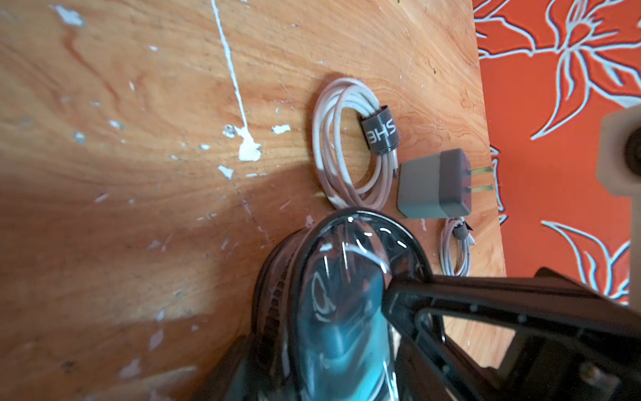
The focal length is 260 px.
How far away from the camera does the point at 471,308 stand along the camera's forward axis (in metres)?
0.11

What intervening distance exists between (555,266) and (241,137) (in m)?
0.67

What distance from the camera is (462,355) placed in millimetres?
120

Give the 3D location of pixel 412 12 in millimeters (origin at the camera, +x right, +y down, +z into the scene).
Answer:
(91, -172, 257)

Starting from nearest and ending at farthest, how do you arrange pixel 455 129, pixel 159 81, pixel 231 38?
pixel 159 81 < pixel 231 38 < pixel 455 129

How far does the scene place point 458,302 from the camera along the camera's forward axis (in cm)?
10.9

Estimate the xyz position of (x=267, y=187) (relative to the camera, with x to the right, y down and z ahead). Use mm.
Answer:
(-22, -5, 111)

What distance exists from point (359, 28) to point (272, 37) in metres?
0.09

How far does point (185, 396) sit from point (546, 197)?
0.67m

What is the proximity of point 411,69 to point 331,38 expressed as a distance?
12.2cm

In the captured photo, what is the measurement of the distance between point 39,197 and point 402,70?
23.6 cm

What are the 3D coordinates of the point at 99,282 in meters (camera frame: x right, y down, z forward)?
(-0.056, 0.020, 0.069)

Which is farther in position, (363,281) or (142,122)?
(363,281)

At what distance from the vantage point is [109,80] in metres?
0.07

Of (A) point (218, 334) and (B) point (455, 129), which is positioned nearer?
(A) point (218, 334)

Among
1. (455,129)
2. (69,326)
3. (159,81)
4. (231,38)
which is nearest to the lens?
(69,326)

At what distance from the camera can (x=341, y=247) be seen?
0.11 metres

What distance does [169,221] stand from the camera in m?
0.08

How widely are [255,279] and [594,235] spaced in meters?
0.66

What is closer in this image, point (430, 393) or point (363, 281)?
point (430, 393)

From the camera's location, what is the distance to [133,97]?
0.08m

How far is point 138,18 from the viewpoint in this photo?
0.08 m

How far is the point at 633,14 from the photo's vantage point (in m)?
0.42
